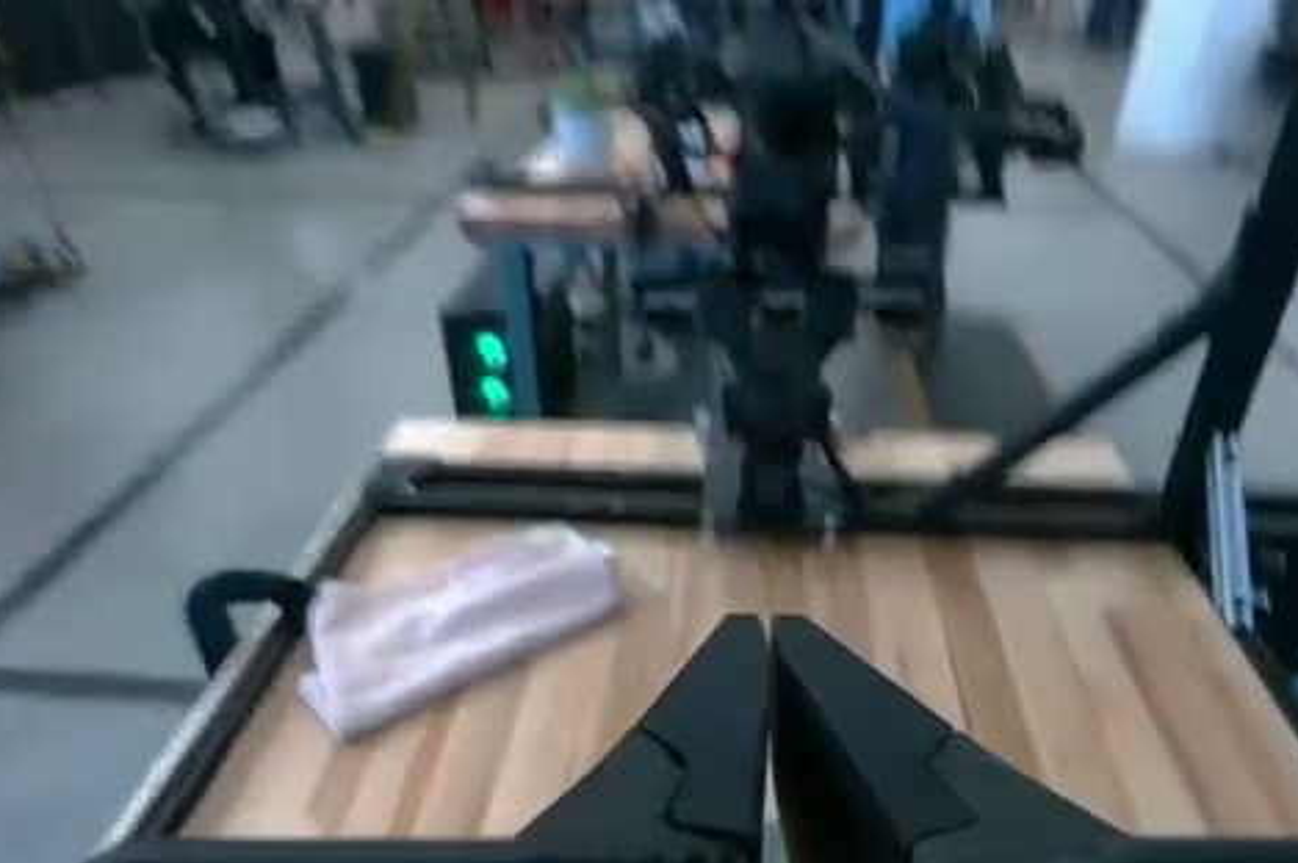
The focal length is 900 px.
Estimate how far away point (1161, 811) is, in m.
0.562
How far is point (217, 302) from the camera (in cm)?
356.2
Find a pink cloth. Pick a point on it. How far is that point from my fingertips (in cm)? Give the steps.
Where the fingertips would meet: pixel (782, 663), depth ~ 11.0 cm
Pink cloth: pixel (410, 637), depth ~ 67.9 cm
Forward = object depth - fingertip depth = 67.9 - 11.0 = 56.9 cm
Right of the fingertips ~ -22.9 cm
Down from the fingertips ~ 8.1 cm
Total distance = sqrt(forward**2 + right**2 + down**2) = sqrt(56.9**2 + (-22.9)**2 + 8.1**2) = 61.9 cm
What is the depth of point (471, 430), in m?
0.946
